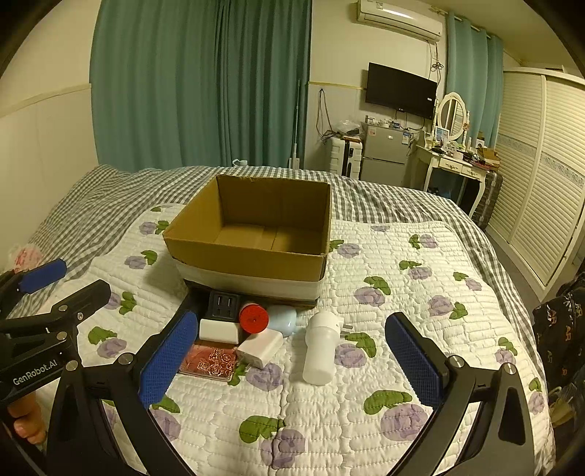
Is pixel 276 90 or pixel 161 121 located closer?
pixel 161 121

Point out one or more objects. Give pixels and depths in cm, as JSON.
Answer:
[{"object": "white bottle", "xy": [321, 348], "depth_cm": 23.6}, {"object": "red-capped bottle", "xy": [253, 319], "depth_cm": 26.4}, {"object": "quilt", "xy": [402, 293], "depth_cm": 33.2}, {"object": "black USB charger", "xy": [222, 304], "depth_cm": 27.6}, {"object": "pink patterned case", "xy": [208, 361], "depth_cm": 23.5}, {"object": "white plug block", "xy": [260, 347], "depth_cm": 25.5}]

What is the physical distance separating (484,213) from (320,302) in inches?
98.19

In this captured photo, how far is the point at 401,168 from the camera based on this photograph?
1.811 metres

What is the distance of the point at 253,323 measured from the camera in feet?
0.862

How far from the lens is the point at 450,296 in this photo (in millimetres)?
295

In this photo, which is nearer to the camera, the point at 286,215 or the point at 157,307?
the point at 157,307

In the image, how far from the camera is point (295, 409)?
0.180 metres

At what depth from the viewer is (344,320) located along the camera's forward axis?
1.004 ft

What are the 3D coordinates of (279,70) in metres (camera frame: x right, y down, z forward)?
(-0.128, -1.766, 1.761)

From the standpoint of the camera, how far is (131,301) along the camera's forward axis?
0.283m

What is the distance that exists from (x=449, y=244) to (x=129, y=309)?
63.7cm

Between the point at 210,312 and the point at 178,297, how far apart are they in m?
0.091

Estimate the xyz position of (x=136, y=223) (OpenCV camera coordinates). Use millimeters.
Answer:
(-351, -50, 418)

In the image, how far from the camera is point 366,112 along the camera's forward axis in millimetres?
1854

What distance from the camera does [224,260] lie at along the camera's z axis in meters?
0.275

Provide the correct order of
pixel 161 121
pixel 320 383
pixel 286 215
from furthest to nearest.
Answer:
1. pixel 161 121
2. pixel 286 215
3. pixel 320 383

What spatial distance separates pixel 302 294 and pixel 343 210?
0.294m
